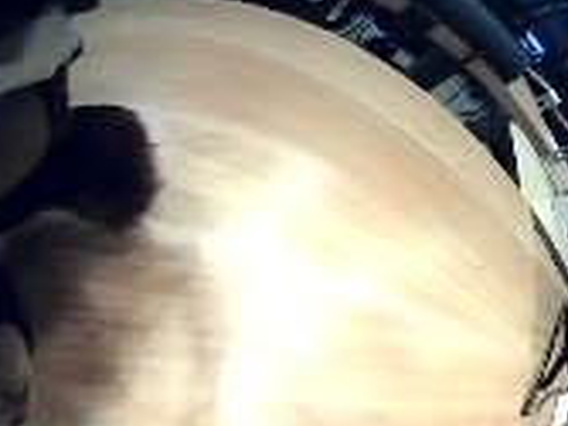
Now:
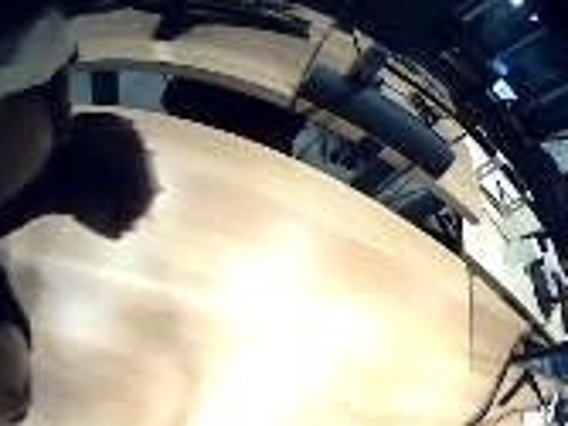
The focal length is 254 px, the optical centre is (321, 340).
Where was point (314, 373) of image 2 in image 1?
[330, 365]
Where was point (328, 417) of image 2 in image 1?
out of view
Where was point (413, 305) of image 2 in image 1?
[480, 250]
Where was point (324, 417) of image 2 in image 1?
out of view
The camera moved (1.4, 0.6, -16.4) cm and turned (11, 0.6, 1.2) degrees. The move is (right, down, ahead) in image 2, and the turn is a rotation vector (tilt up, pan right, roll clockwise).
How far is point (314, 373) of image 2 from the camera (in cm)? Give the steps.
Same point in image 1: (330, 365)
Lens distortion: small
With the camera's turn undone = (330, 365) rotated by (-11, -0.6, -1.2) degrees = (329, 416)
Parallax in y = 416 - 373 = 43 px
Pixels from centre = 416 - 340 = 76 px
Depth = (focal length * move down - pixels from centre * move ahead) / parallax = (254 * 0.6 - 76 * (-16.4)) / 43 = (152.4 - (-1246.4)) / 43 = 1398.8 / 43 = 32.5 cm
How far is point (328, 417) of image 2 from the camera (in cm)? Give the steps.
Same point in image 1: out of view, so can't triangulate
Estimated depth ~ 32.6 cm
